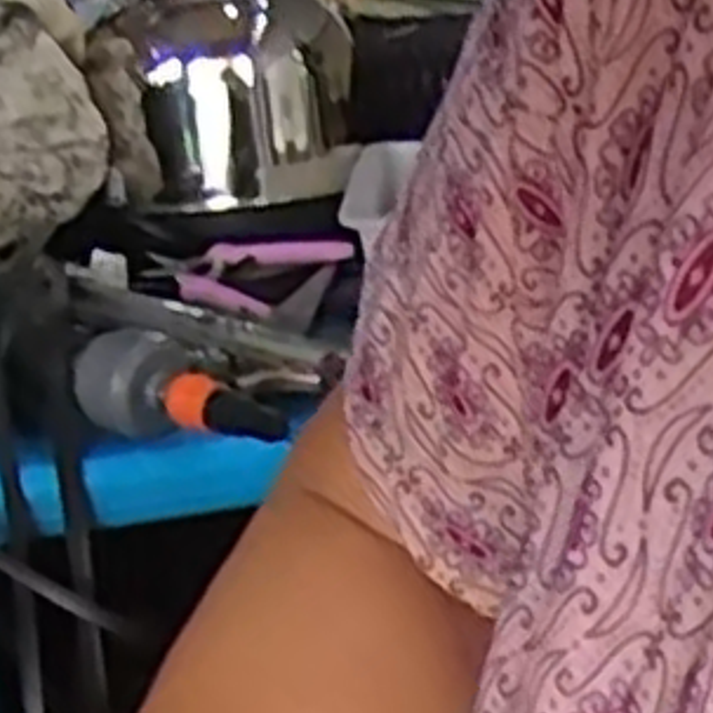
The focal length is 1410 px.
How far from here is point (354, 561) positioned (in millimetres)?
330

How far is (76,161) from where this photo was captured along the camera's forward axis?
3.353 ft

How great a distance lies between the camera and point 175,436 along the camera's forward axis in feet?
2.385

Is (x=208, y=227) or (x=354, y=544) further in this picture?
(x=208, y=227)

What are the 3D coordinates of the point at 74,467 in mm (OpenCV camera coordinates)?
(-139, 56, 714)

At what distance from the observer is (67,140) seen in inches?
39.94

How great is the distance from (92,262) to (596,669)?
73.1 cm

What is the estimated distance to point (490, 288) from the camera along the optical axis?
279mm

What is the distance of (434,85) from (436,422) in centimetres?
107.4

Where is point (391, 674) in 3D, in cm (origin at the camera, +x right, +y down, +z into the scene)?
(0.8, 7.0, 30.9)

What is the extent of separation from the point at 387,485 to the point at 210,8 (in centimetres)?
80.5

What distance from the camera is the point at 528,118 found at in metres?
0.258

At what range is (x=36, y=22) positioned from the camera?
40.33 inches

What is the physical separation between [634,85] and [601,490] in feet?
0.223

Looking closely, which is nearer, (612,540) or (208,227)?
(612,540)

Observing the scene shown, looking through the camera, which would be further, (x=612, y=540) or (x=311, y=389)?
(x=311, y=389)

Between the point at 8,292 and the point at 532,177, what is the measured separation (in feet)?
1.952

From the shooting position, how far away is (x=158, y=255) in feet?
3.163

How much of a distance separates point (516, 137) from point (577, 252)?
0.029 m

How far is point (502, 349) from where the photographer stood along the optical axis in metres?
0.283

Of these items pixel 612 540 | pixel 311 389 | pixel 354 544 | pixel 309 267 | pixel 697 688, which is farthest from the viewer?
pixel 309 267

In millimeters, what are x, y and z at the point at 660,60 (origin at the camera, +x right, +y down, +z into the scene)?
(50, -48, 231)

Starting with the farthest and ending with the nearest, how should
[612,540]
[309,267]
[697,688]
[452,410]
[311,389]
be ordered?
[309,267] > [311,389] > [452,410] > [612,540] > [697,688]
